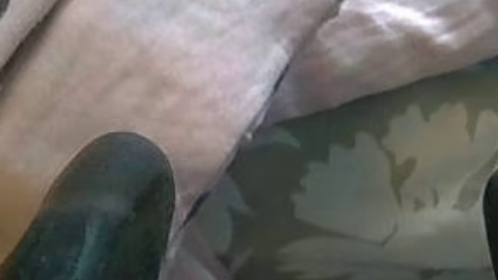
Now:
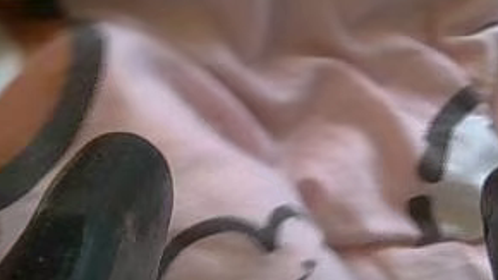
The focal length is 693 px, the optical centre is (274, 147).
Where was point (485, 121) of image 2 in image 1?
out of view
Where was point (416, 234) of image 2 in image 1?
out of view
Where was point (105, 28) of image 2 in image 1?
out of view
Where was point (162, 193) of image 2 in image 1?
on the gripper
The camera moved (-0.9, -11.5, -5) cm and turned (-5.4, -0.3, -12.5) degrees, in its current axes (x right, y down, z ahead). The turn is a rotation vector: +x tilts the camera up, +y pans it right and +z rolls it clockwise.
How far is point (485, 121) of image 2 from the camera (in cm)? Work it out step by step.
Match in image 1: out of view, so can't triangulate
Depth ~ 28.9 cm
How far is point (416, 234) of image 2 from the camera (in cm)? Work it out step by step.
Match in image 1: out of view, so can't triangulate
Depth ~ 27.0 cm
